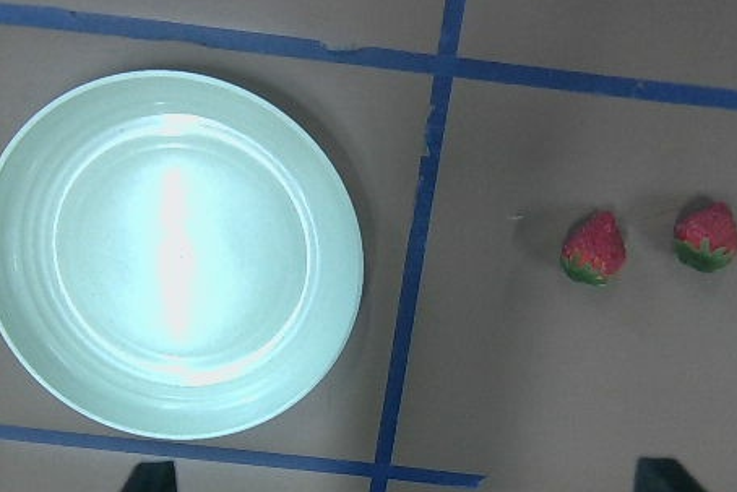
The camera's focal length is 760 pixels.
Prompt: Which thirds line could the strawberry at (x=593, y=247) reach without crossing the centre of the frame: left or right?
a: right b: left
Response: a

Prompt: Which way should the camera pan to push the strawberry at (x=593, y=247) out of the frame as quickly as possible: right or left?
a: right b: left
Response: b

